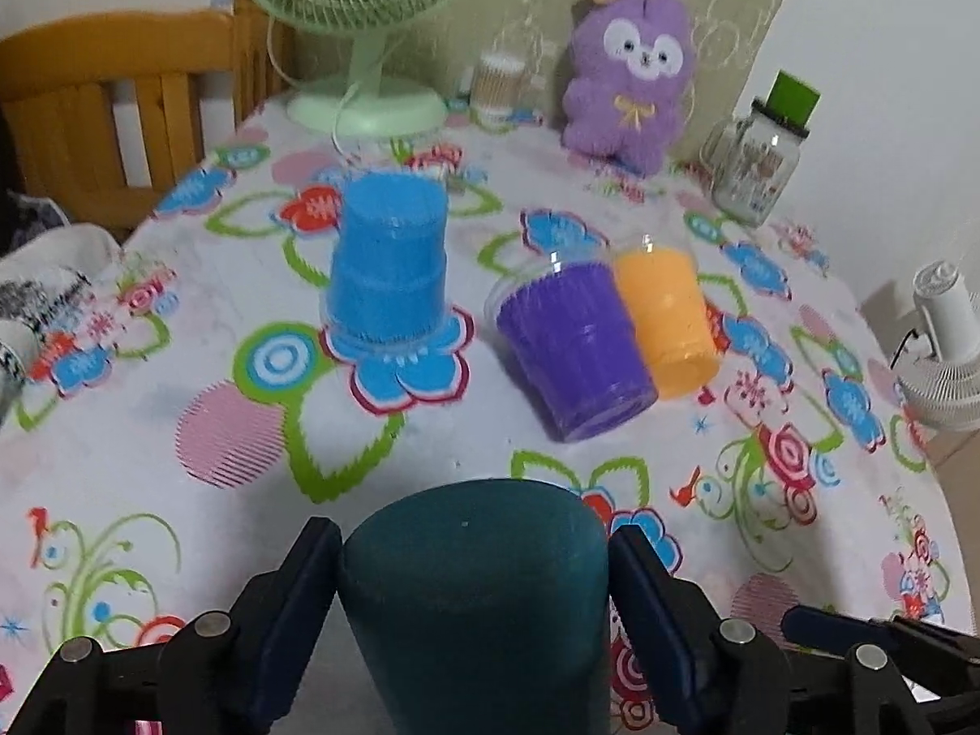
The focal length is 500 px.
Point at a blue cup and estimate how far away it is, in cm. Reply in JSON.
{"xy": [389, 268], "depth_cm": 23.6}
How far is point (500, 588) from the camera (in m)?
0.090
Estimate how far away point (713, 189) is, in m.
0.496
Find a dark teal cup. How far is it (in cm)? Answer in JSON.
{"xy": [479, 634], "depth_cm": 8.9}
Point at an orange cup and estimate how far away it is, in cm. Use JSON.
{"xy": [664, 317], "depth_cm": 25.8}
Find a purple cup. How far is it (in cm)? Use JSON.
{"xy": [571, 347], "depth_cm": 23.1}
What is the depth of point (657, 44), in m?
0.412
